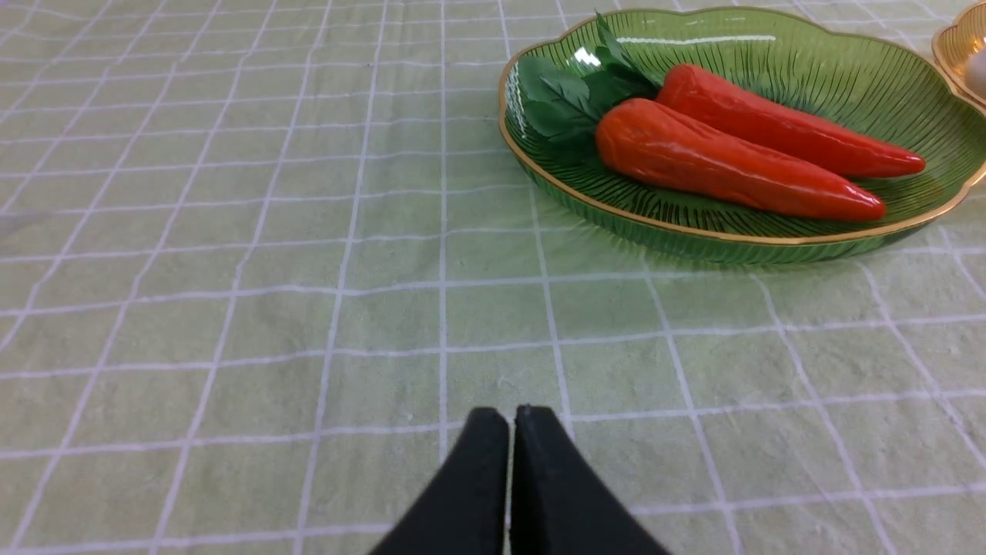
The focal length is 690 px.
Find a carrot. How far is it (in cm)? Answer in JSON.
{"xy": [659, 147], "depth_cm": 35.2}
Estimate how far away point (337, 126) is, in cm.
43.4
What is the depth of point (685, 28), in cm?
44.9
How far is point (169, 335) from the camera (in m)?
0.301
